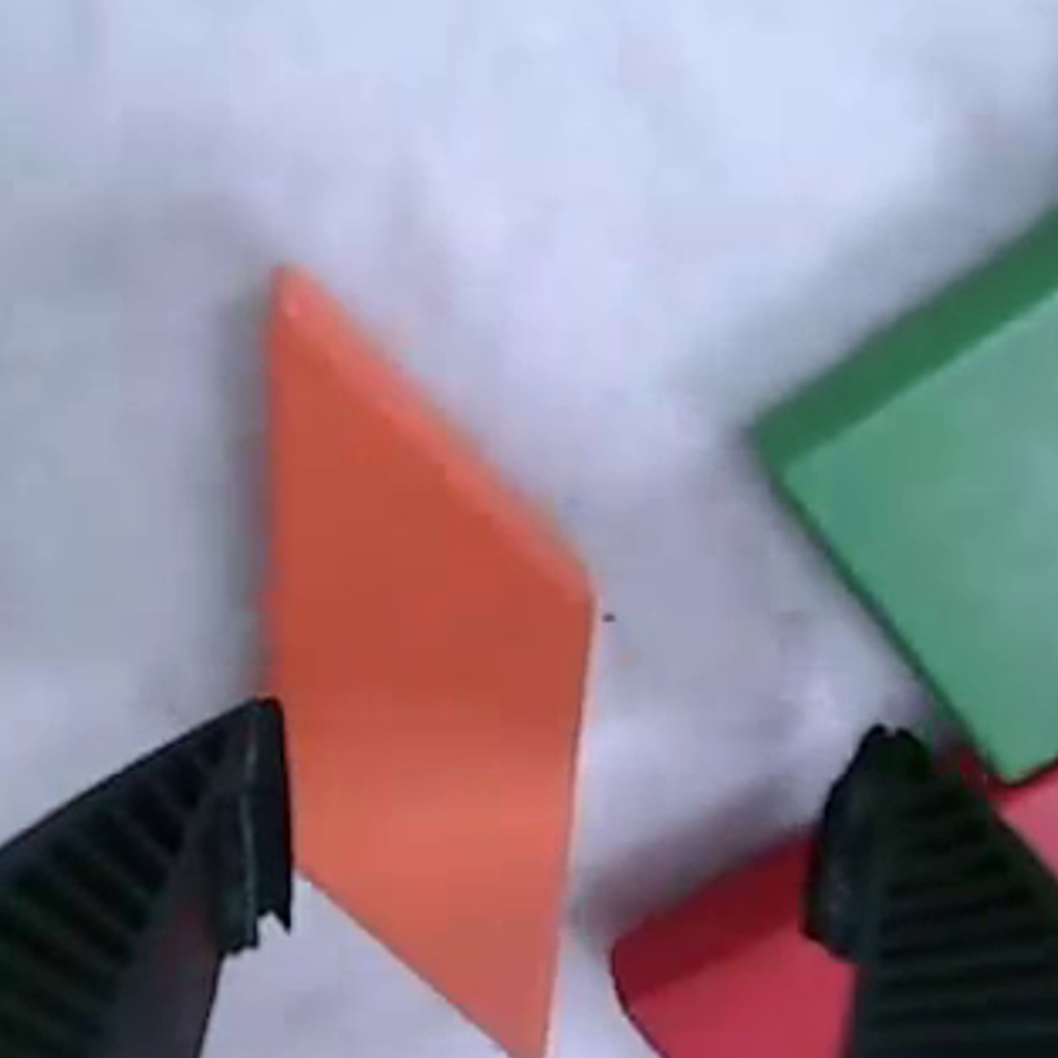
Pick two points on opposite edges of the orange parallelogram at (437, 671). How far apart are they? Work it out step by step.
True size ≈ 2.5 cm
Opposite edges: (264, 669), (588, 673)
Size in the image = √((588 - 264)² + (673 - 669)²) = 324 px
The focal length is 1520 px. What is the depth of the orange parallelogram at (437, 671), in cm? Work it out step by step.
Distance from the camera = focal length × true size / size in the image = 1520 × 2.5 / 324 = 11.7 cm
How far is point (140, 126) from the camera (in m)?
0.106
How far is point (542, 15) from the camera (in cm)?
10.2
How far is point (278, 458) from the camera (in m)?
0.108
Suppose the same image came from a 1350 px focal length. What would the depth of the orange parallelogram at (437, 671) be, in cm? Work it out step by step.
Distance from the camera = focal length × true size / size in the image = 1350 × 2.5 / 324 = 10.4 cm
